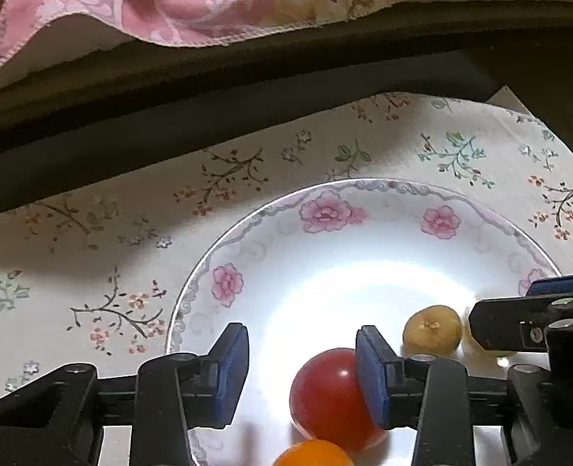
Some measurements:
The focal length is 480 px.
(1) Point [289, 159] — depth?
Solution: About 30.4 cm
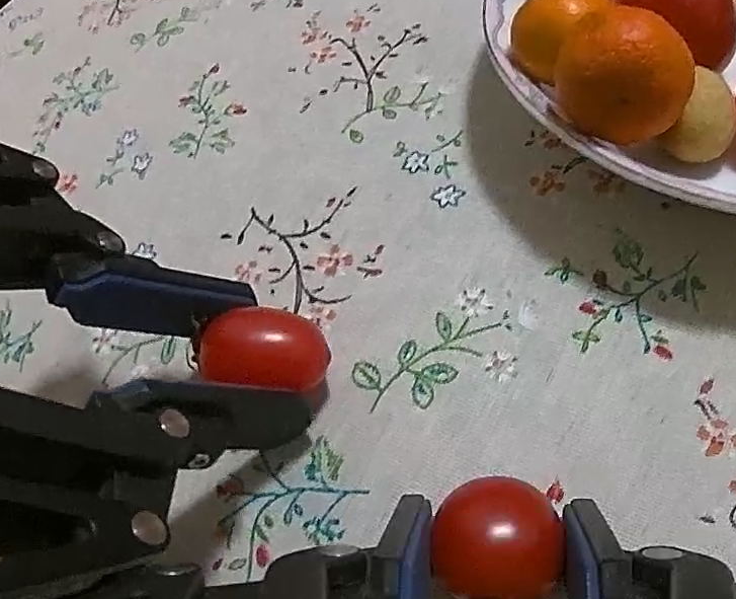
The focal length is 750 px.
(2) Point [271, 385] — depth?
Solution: About 18.9 cm
